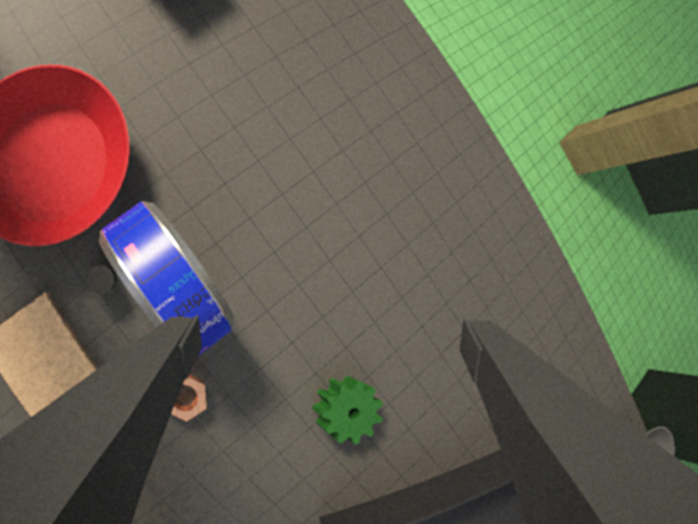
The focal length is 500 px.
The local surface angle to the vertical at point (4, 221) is 29°.
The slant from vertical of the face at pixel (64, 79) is 28°.
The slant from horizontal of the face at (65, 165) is 0°.
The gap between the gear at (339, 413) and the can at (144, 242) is 3.2 inches.
